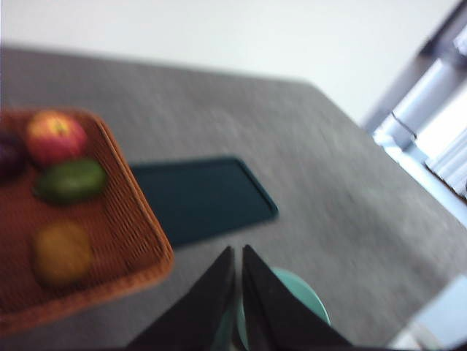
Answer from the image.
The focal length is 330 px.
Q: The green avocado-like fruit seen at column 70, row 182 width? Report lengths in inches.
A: approximately 1.9 inches
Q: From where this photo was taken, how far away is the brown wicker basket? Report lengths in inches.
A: approximately 15.7 inches
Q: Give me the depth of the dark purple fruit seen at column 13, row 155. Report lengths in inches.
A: approximately 15.2 inches
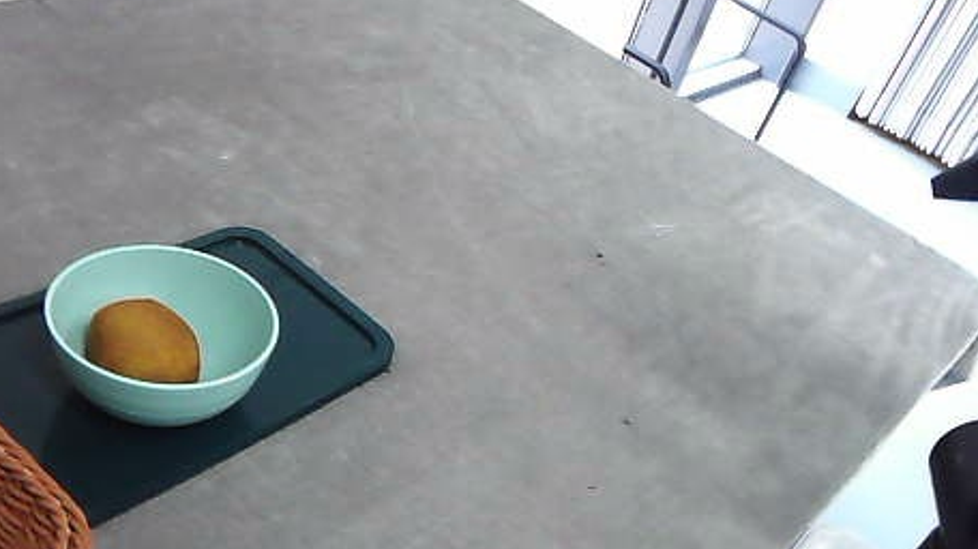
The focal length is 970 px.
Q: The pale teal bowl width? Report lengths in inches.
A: approximately 4.7 inches
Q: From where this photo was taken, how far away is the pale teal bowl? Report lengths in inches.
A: approximately 22.6 inches
